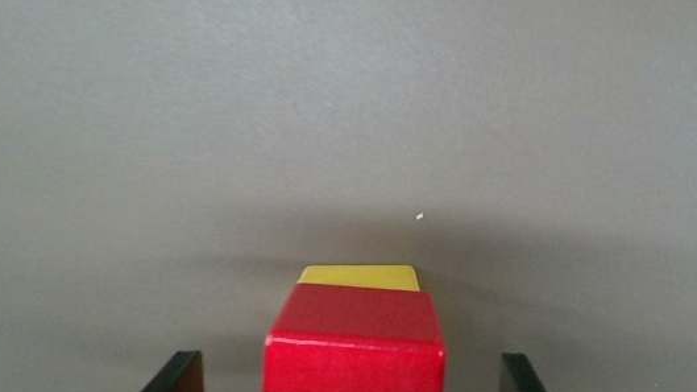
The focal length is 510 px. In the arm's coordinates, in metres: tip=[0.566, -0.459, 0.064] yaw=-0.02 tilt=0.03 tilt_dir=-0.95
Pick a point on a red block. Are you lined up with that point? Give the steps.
Red block: pixel (356, 384)
Where the gripper would land: (352, 365)
Error right in the image ~ 0.003 m
Error up in the image ~ 0.005 m, after correcting for the viewing angle (in raw pixels, the point is below the landing spot)
Image right, in the arm's axes = (cos(yaw), sin(yaw)) = (cos(-0.02), sin(-0.02)) = (1.000, -0.020)
Image up, in the arm's axes = (-sin(yaw), cos(yaw)) = (0.020, 1.000)
Move = error right * image right + error up * image up = 0.003 * (1.000, -0.020) + 0.005 * (0.020, 1.000) = (0.003, 0.005) m
Target = tip + move = (0.566, -0.459) + (0.003, 0.005) = (0.569, -0.454) m
Distance to move = sqrt(0.003**2 + 0.005**2) = 0.006 m
Lined up (within 0.02 m)? 0.006 < 0.02, so yes
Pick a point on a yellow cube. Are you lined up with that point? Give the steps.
Yellow cube: pixel (357, 277)
Where the gripper would land: (352, 365)
Error right in the image ~ 0.001 m
Error up in the image ~ 0.013 m
Image right, in the arm's axes = (cos(yaw), sin(yaw)) = (cos(-0.02), sin(-0.02)) = (1.000, -0.020)
Image up, in the arm's axes = (-sin(yaw), cos(yaw)) = (0.020, 1.000)
Move = error right * image right + error up * image up = 0.001 * (1.000, -0.020) + 0.013 * (0.020, 1.000) = (0.001, 0.013) m
Target = tip + move = (0.566, -0.459) + (0.001, 0.013) = (0.567, -0.446) m
Distance to move = sqrt(0.001**2 + 0.013**2) = 0.013 m
Lined up (within 0.02 m)? 0.013 < 0.02, so yes
